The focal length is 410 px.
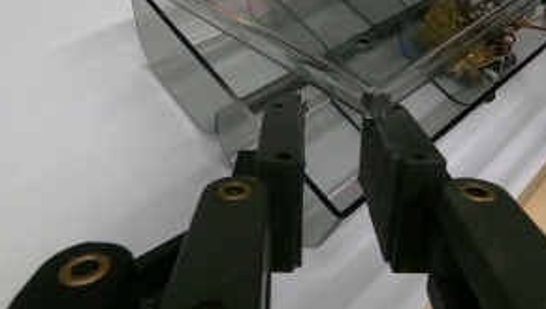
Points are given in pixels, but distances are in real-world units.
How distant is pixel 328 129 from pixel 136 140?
0.276ft

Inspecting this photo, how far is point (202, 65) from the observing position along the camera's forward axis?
141mm

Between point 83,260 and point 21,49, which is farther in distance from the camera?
point 21,49

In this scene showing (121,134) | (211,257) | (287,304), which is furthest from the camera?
(121,134)

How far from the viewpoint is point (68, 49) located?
0.631ft

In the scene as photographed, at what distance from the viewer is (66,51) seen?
0.630ft

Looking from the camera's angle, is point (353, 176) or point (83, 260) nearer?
point (83, 260)

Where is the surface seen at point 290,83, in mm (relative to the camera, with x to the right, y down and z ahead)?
(9, -34, 193)

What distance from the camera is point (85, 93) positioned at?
183mm

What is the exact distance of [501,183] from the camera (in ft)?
0.62

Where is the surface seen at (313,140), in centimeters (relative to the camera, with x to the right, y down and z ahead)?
(1.9, -0.7, 18.6)

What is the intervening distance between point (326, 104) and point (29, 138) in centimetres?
12.7

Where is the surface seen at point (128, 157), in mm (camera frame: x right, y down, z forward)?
(-58, 1, 171)

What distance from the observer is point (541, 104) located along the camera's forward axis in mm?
222

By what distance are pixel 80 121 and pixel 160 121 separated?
32 mm

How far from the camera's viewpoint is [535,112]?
21.8 centimetres

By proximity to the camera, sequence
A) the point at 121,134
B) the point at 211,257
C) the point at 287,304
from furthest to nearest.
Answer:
the point at 121,134 > the point at 287,304 > the point at 211,257

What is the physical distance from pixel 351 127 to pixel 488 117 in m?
0.08

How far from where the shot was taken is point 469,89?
0.685ft

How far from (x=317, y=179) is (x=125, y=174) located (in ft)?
0.26

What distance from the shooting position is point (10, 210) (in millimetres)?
154

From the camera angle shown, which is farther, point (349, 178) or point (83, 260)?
point (349, 178)

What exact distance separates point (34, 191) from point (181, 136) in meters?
0.06
